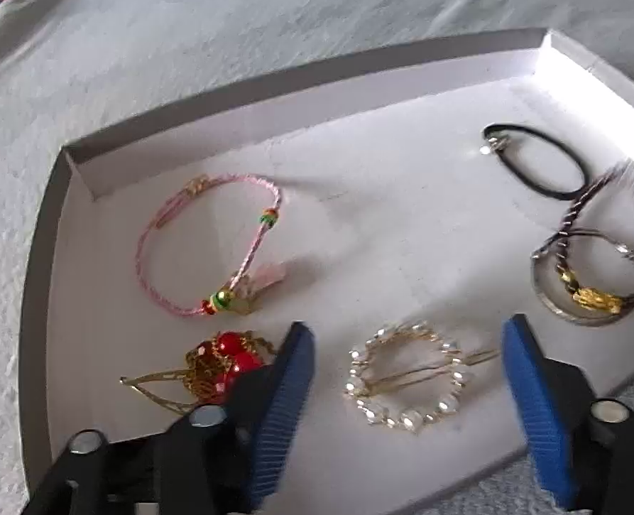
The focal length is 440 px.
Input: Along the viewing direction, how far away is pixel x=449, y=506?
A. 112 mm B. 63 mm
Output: A
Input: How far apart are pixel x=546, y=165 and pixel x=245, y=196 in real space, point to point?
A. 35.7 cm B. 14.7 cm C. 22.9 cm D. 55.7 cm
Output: B
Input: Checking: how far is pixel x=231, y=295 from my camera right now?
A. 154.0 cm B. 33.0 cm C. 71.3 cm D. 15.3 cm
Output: D
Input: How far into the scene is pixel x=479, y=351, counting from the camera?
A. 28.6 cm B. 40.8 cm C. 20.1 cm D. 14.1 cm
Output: D
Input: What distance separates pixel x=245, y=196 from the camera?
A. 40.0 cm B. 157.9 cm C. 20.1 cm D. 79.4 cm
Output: C
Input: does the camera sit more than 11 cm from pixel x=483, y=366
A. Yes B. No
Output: A
